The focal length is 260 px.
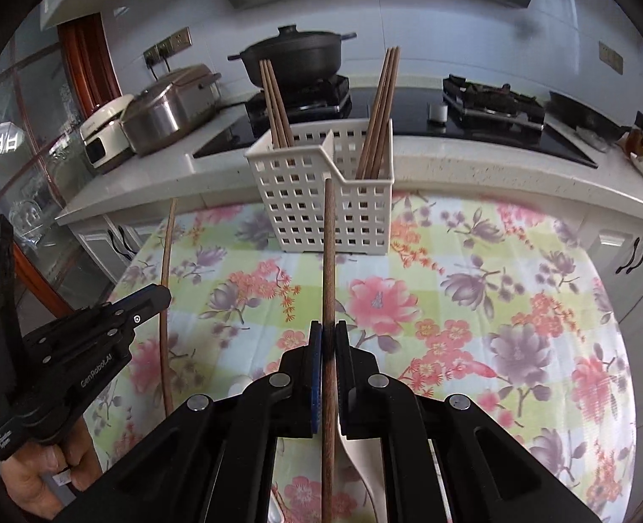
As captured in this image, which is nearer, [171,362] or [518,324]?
[518,324]

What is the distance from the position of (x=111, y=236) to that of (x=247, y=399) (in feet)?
2.680

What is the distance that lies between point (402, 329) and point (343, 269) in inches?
4.07

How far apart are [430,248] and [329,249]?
0.205m

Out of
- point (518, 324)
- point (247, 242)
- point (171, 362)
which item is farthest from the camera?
point (247, 242)

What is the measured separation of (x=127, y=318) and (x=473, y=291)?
323 mm

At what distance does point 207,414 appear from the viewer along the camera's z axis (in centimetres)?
6.2

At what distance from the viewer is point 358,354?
0.096 metres

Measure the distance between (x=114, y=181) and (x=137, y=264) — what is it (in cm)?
38.6

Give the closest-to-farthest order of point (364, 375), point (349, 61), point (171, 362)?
point (364, 375) < point (171, 362) < point (349, 61)

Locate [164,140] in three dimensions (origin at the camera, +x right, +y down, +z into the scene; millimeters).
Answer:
(-444, -341, 577)

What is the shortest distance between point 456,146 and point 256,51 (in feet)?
1.399

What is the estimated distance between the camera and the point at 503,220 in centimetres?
32.3

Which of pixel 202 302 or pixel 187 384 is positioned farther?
pixel 202 302

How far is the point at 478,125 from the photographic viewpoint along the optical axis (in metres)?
0.365

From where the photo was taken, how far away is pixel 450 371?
20.5 centimetres

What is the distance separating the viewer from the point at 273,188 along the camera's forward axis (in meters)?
0.271

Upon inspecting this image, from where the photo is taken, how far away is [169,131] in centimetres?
56.8

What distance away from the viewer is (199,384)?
0.234 metres

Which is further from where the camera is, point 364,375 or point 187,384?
point 187,384

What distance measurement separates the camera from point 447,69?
602 mm

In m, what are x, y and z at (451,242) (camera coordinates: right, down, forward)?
(0.172, -0.026, 0.315)

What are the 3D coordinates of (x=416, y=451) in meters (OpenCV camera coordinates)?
(0.023, 0.046, 0.047)
